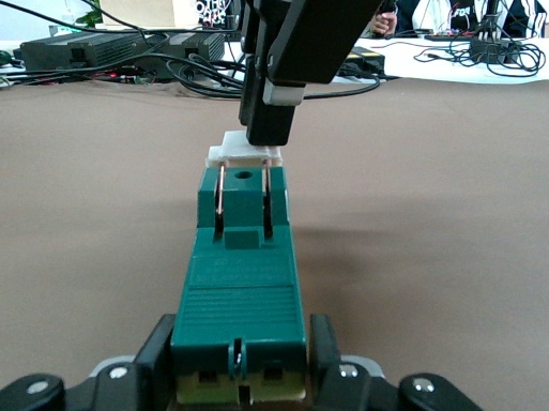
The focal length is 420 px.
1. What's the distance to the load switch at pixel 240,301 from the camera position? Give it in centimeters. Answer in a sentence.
The estimated depth of the load switch at pixel 240,301 from the camera is 14.6cm.
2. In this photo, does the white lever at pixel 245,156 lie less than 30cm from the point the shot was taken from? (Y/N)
Y
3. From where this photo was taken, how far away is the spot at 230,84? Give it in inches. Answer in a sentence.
From the viewpoint of this photo, the spot at 230,84 is 21.6in away.
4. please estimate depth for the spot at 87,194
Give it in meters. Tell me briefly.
The spot at 87,194 appears at a camera distance of 0.291m.
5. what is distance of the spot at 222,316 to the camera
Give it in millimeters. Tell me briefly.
The spot at 222,316 is at a depth of 140mm.
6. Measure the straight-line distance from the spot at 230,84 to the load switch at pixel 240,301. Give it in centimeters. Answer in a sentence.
In the real scene, the spot at 230,84 and the load switch at pixel 240,301 are separated by 44.9cm, point to point.
